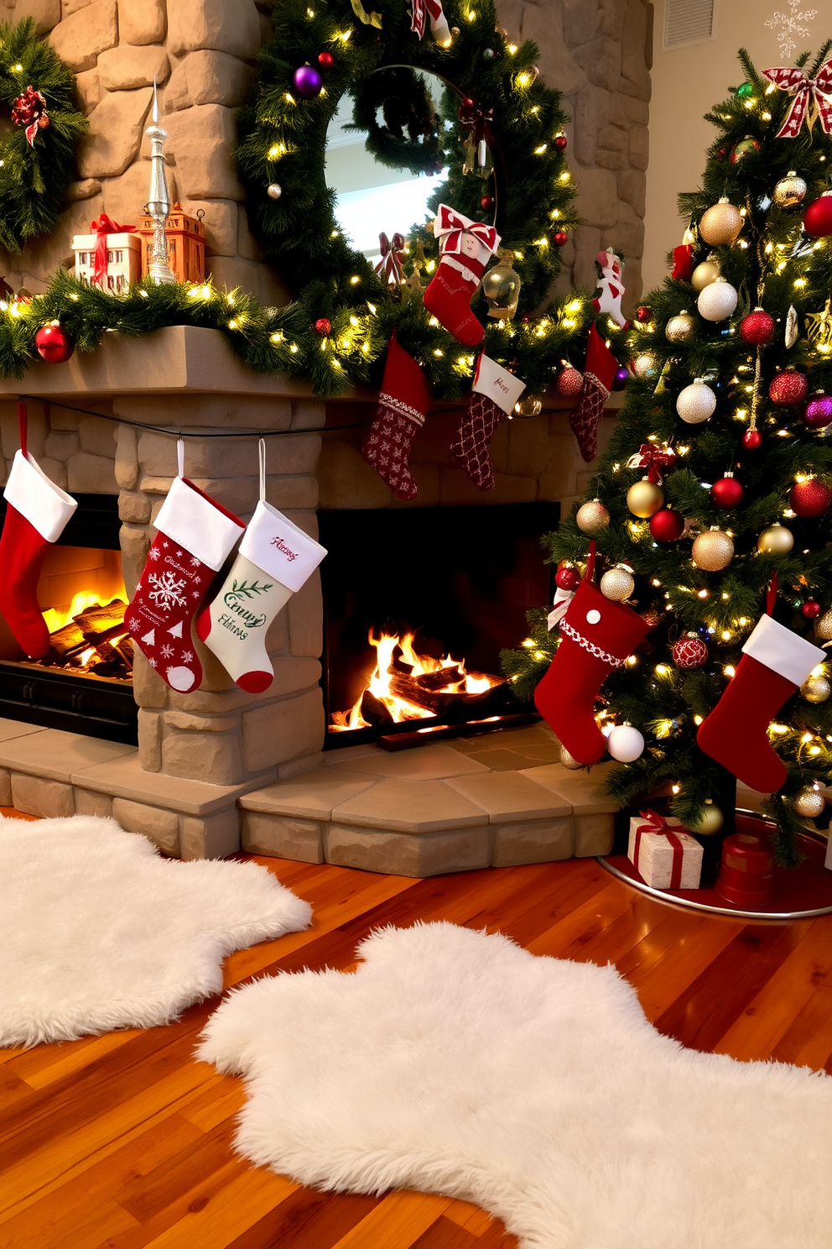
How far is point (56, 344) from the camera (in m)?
2.141
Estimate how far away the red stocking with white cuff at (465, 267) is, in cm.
235.5
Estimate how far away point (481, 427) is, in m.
2.482
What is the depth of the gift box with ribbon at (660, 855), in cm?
224.6
